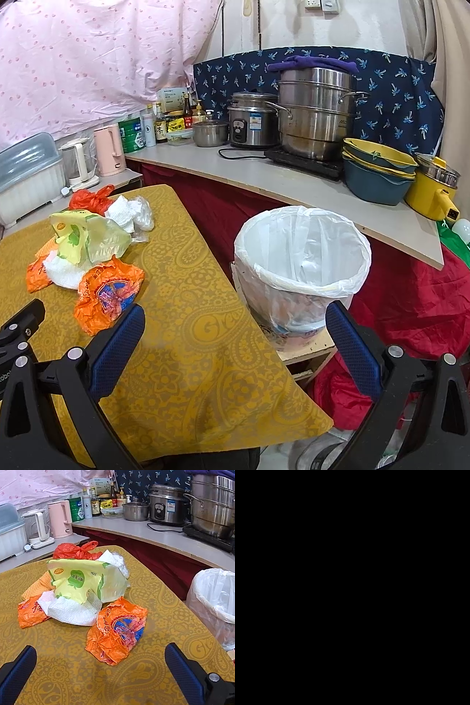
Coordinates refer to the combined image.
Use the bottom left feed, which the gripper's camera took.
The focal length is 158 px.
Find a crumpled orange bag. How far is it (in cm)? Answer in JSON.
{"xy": [117, 632], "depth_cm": 27.5}
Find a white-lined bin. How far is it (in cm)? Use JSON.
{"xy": [224, 604], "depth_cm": 45.5}
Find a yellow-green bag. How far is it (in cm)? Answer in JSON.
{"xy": [81, 582], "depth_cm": 33.7}
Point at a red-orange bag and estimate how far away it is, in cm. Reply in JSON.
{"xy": [73, 550], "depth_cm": 42.0}
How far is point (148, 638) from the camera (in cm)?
29.2
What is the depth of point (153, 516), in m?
0.850
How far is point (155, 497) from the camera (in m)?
0.770
